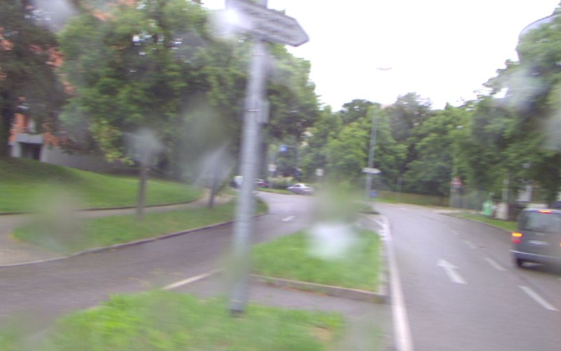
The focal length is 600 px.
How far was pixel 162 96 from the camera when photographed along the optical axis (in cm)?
1928

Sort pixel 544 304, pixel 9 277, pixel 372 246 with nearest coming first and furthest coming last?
pixel 9 277
pixel 544 304
pixel 372 246

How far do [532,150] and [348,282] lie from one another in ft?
87.1

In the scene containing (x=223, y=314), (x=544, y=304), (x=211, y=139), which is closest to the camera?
(x=223, y=314)

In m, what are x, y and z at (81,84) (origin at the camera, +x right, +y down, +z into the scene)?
(-6.28, -2.74, 18.94)

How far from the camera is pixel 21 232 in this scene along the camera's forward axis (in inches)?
584

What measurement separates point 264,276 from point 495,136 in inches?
1267

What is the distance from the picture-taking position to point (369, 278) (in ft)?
37.3

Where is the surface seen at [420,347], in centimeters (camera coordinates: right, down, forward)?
(170, 201, 732)

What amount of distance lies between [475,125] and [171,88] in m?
26.9

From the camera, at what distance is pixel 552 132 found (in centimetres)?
3391

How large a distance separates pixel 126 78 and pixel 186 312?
45.7ft

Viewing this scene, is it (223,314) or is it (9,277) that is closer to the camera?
(223,314)

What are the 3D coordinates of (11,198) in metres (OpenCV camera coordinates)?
(-10.53, 0.85, 22.98)

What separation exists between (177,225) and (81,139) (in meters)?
15.2

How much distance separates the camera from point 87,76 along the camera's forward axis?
1892cm

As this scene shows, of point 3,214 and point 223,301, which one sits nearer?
point 223,301

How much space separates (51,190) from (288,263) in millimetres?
20246

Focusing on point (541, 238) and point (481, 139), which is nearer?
point (541, 238)

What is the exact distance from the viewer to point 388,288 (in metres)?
12.0

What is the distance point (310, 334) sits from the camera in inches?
240

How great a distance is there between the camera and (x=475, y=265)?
1800 centimetres

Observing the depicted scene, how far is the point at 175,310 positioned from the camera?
6.56 meters
